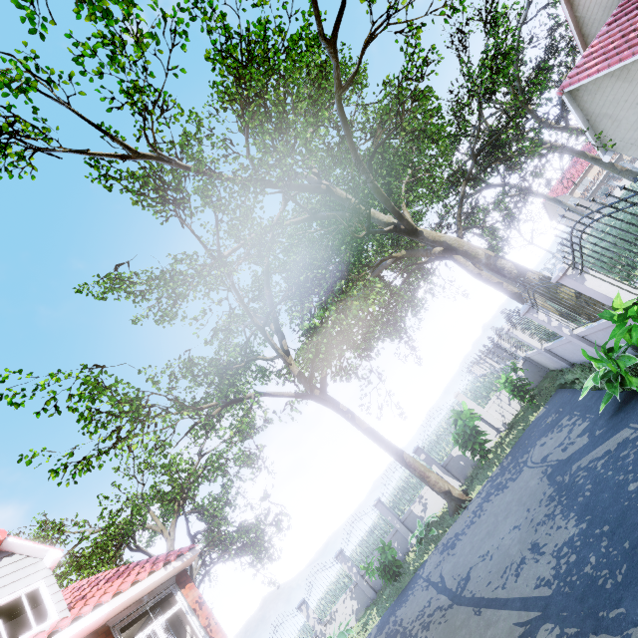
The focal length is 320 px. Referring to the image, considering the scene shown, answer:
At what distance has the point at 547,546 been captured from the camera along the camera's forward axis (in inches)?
228

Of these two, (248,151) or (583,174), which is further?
(583,174)

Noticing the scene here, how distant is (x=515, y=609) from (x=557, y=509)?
2009mm

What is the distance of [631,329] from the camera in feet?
16.9

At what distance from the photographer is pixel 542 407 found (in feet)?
38.6

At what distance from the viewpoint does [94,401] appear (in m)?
8.88

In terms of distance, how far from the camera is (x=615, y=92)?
1418cm

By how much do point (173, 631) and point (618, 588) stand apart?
12930mm

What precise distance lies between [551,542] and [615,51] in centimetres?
1888

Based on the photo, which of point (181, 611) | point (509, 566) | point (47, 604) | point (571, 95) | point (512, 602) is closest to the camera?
point (512, 602)

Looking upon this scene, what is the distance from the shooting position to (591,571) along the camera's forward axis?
4.48m

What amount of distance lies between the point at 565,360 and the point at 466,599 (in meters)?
8.15

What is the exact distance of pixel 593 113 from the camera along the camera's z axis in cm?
1557

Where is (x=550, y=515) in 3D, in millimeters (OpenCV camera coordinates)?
(4646, 3947, 6395)

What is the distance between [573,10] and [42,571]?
1267 inches

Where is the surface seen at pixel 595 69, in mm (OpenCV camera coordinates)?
(11958, -10794, 13789)

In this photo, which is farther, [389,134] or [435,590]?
[389,134]

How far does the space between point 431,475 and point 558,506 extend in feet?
23.9

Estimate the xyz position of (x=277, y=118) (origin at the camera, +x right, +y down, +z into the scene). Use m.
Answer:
(-1.80, -8.76, 13.91)

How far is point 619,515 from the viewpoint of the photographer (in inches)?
186

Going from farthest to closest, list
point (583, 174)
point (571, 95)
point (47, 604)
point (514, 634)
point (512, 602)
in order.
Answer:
point (583, 174) > point (571, 95) > point (47, 604) > point (512, 602) > point (514, 634)

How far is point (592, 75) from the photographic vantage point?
13.9 m

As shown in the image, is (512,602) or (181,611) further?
(181,611)
